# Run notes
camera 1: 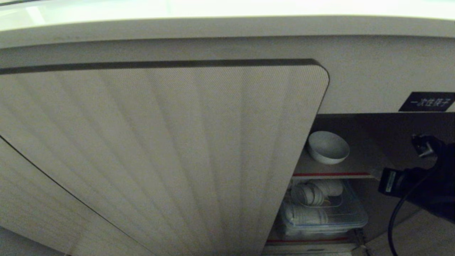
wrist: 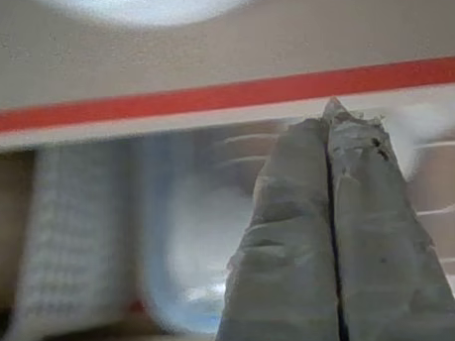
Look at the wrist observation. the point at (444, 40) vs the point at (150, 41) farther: point at (150, 41)
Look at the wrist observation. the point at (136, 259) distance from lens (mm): 684
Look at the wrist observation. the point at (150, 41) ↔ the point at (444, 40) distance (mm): 105
